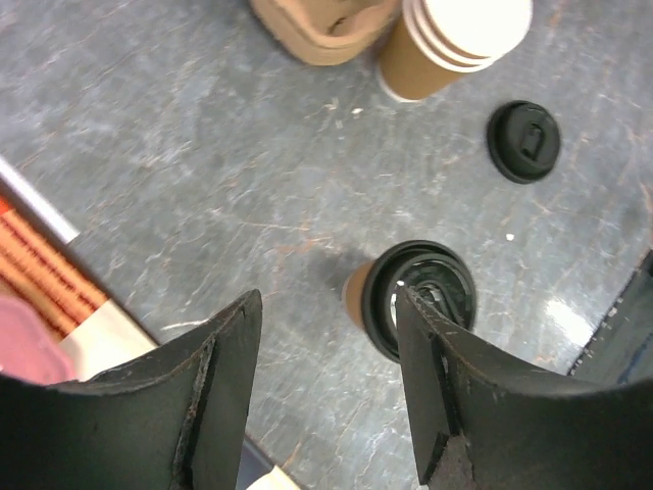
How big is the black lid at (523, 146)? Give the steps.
Actual span: about 8.4 cm
Endpoints: (523, 101), (523, 183)
Apparent span = 183 - 101 = 82 px
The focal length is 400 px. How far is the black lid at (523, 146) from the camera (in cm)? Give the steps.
Distance from the camera = focal length * actual span / apparent span = 400 * 8.4 / 82 = 41.0 cm
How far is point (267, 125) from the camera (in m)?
0.351
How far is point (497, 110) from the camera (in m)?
0.416
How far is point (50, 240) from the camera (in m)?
0.295
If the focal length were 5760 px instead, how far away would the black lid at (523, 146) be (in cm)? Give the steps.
Distance from the camera = focal length * actual span / apparent span = 5760 * 8.4 / 82 = 590.0 cm
